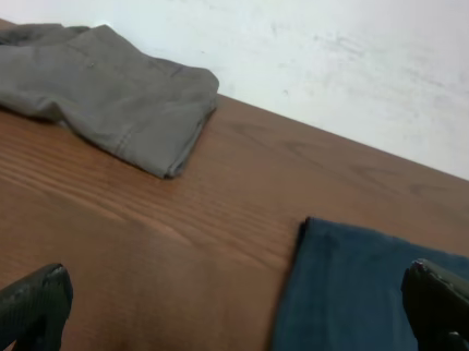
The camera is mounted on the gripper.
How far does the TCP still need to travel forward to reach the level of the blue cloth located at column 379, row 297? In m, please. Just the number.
0.165
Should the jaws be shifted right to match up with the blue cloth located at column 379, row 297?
yes
